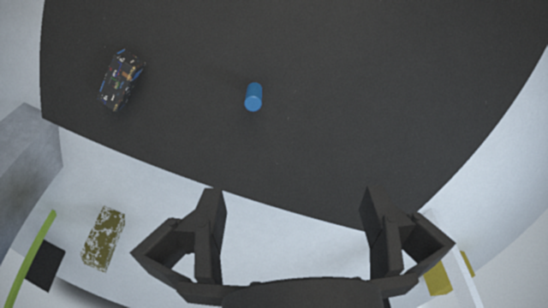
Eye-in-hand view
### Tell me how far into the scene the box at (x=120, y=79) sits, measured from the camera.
28.8 centimeters

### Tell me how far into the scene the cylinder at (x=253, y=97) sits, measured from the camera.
29.7 centimeters

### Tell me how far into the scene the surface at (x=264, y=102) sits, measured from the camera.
35.6 centimeters

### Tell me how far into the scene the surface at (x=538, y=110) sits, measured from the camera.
101.8 centimeters

